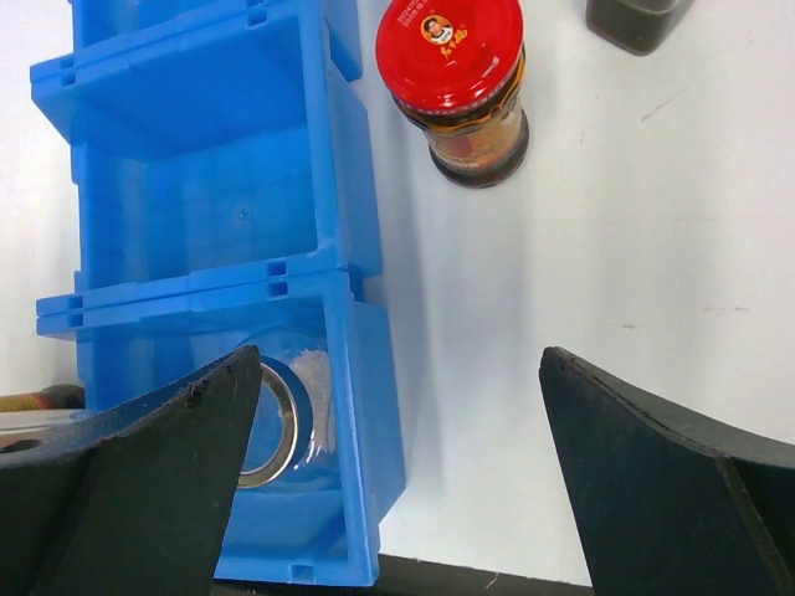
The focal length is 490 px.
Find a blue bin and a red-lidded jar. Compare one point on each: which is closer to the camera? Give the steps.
Blue bin: pixel (211, 118), depth ~ 35.6 cm
Red-lidded jar: pixel (451, 55), depth ~ 20.7 cm
Comparison: 20.7 < 35.6
Closer to the camera: red-lidded jar
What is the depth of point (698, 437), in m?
0.078
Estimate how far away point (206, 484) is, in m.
0.110
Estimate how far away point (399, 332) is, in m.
0.345
